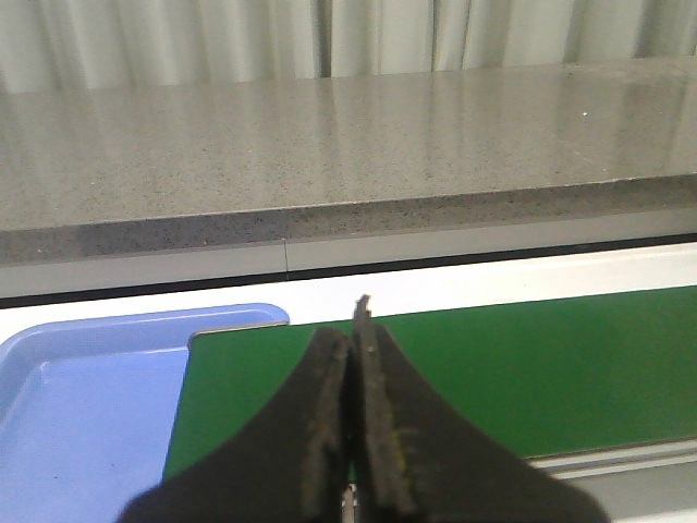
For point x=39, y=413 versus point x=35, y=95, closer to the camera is point x=39, y=413.
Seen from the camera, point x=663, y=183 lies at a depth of 0.614 metres.
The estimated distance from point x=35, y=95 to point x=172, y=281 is 0.671 metres.
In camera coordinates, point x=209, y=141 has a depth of 0.768 metres.
